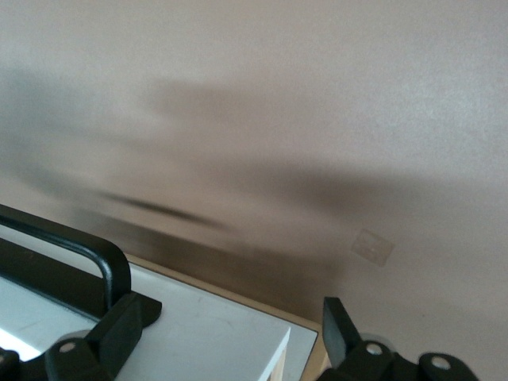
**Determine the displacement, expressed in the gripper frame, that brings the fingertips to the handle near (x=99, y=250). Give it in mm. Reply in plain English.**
The arm brings its fingertips to the handle near (x=99, y=250) by translating the gripper 65mm left, 33mm up and 11mm back.

